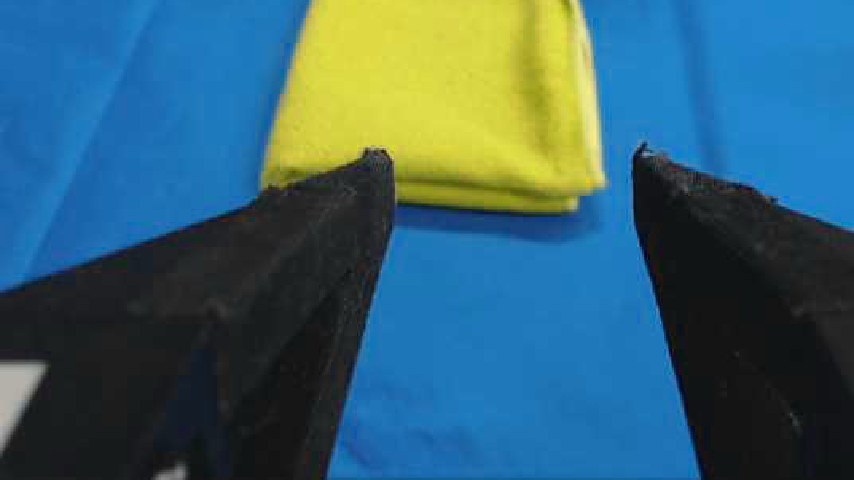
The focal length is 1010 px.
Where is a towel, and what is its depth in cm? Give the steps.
Position in the image: (466, 77)
Edge pixels: (287, 79), (594, 89)
Apparent size = sqrt((594 - 287)^2 + (89 - 79)^2) = 307 px
Actual size: about 14.3 cm
Distance = focal length * actual size / apparent size = 1010 * 14.3 / 307 = 47.0 cm
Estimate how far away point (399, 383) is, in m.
0.39
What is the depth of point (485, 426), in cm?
37.7
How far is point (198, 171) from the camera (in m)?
0.46
